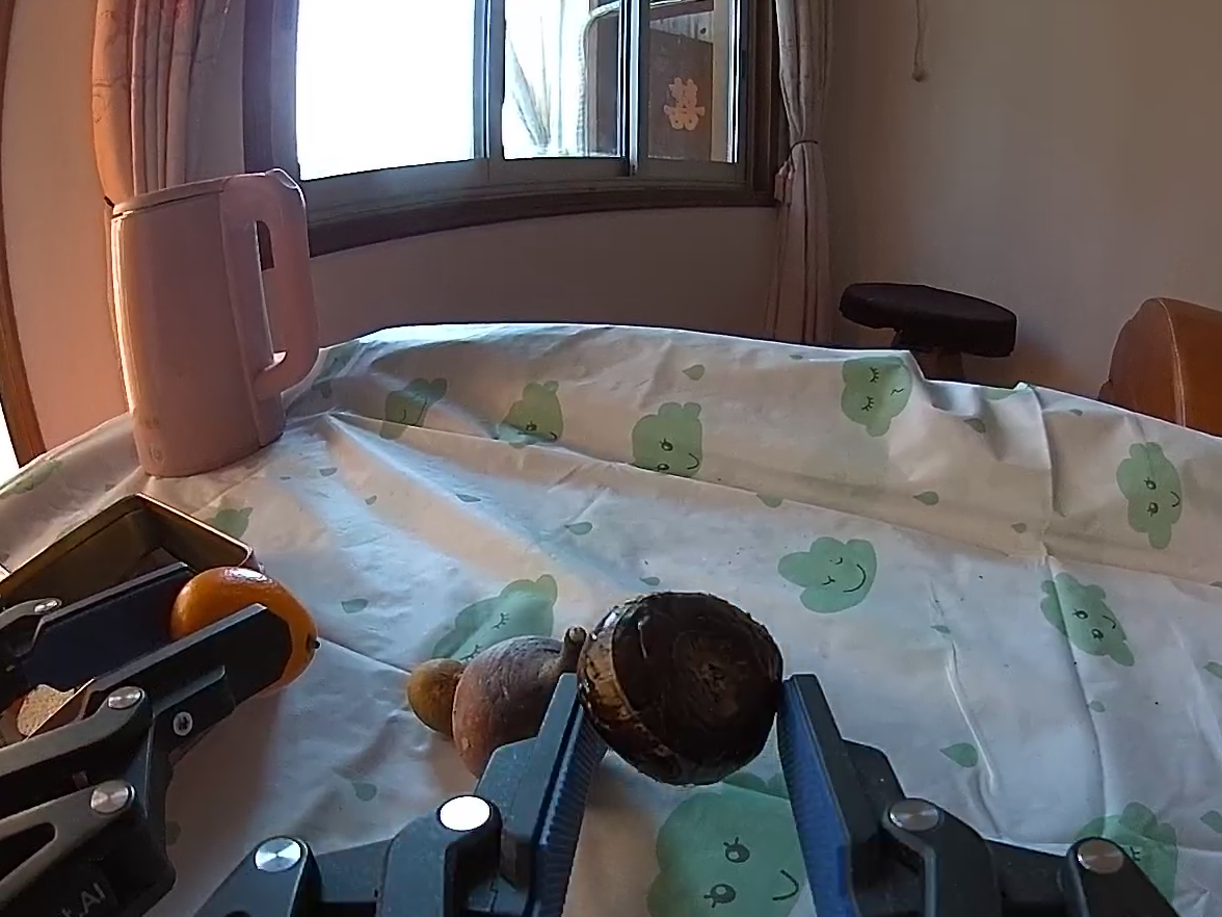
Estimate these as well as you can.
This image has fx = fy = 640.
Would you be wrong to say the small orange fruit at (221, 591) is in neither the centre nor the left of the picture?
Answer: Yes.
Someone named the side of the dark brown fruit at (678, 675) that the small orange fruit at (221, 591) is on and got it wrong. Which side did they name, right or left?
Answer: Right.
